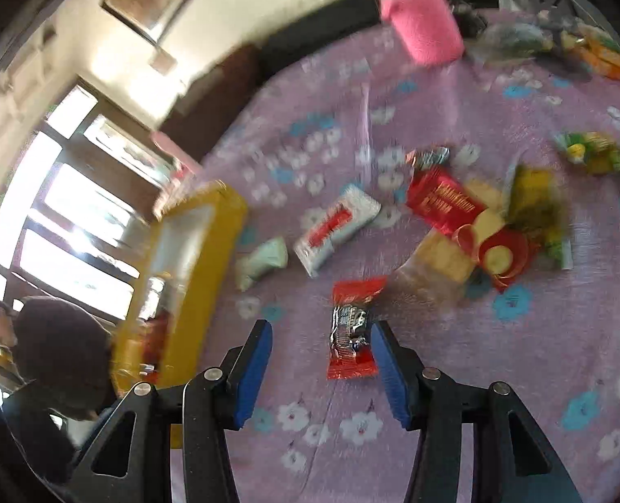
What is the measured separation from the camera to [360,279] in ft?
0.53

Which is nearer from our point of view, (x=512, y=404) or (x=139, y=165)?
(x=512, y=404)

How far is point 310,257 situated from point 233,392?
4.96 inches

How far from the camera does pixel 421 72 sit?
0.23 metres

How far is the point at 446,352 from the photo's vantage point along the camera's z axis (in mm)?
110

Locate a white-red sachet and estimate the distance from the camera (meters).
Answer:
[336, 230], 0.180 meters

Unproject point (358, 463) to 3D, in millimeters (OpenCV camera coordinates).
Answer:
(27, 122, 103)

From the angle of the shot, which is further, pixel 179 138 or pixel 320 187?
pixel 179 138

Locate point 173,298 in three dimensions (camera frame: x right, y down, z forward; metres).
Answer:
(-0.190, 0.063, 0.307)

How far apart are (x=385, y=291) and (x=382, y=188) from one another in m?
0.08

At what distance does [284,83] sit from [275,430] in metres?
0.63

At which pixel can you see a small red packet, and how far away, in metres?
(352, 328), 0.138 metres

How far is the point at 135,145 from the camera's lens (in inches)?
94.92

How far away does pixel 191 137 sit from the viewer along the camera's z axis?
45.54 inches

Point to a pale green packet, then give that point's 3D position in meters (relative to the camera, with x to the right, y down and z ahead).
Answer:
(262,263), at (-0.039, 0.010, 0.206)

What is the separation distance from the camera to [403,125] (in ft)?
0.65

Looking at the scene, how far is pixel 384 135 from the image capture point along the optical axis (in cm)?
20.5

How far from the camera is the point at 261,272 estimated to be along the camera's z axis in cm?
21.1

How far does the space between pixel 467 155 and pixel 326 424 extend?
208mm

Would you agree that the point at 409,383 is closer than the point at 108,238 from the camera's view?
Yes
